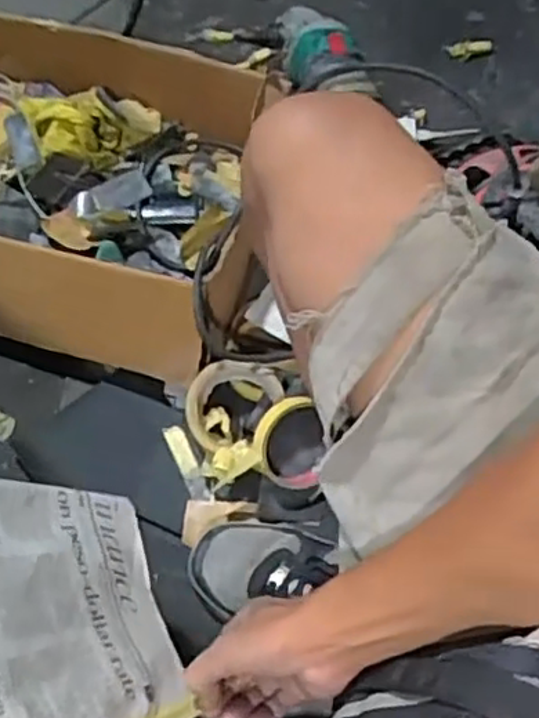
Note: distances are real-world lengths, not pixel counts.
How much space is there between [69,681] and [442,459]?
10.15 inches

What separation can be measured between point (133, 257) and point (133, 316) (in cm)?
13.8

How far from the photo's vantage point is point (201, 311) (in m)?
0.735

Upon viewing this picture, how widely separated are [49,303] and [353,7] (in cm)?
58.4

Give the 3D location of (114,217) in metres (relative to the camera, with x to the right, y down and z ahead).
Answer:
(-0.171, -0.155, 0.914)

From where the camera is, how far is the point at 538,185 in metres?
0.835

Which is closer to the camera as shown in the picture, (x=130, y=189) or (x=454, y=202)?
(x=454, y=202)

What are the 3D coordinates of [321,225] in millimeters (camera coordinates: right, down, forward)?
(29, -74, 467)

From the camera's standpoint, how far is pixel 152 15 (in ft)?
3.578

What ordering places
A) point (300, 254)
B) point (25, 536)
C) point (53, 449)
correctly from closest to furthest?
point (300, 254) < point (25, 536) < point (53, 449)

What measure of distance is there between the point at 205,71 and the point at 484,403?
1.828 feet

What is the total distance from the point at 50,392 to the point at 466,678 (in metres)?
0.572

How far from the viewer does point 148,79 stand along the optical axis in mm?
916

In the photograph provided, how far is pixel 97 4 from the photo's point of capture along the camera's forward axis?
1.084m

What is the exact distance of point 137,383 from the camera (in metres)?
0.854

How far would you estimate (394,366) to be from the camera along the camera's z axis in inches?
19.08

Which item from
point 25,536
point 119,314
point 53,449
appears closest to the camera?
point 25,536

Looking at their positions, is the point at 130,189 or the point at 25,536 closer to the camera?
the point at 25,536

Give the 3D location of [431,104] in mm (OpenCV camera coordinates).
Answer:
(188, -295, 980)

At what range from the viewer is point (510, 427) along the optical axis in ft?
1.517

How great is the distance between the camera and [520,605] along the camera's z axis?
419 mm

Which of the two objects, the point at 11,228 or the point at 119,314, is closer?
the point at 119,314

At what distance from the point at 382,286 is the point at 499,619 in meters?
0.190
